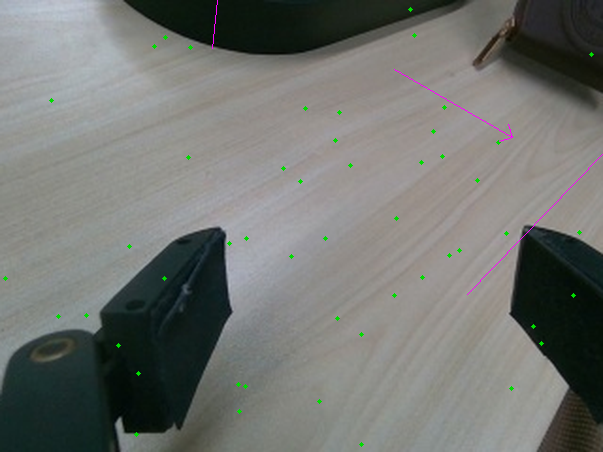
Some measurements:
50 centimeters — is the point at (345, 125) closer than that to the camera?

Yes.

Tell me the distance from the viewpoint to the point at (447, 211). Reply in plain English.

From the look of it, the point at (447, 211) is 19.3 centimeters from the camera.

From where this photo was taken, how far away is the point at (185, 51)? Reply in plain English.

In this image, the depth of the point at (185, 51) is roughly 19.8 centimeters.

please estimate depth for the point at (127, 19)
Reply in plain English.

The camera is separated from the point at (127, 19) by 19.8 centimeters.

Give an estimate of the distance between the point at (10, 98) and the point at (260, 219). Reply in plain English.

Straight-line distance, the point at (10, 98) to the point at (260, 219): 10.3 centimeters.

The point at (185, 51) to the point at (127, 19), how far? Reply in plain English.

Straight-line distance, the point at (185, 51) to the point at (127, 19): 3.0 centimeters.

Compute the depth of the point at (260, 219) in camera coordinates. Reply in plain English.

The point at (260, 219) has a depth from the camera of 16.4 centimeters.

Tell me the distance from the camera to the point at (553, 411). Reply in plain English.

The distance from the camera to the point at (553, 411) comes out to 15.5 centimeters.

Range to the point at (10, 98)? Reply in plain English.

From the look of it, the point at (10, 98) is 16.1 centimeters from the camera.

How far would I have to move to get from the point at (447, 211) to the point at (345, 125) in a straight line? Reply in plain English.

Between the point at (447, 211) and the point at (345, 125), the distance is 6.6 centimeters.

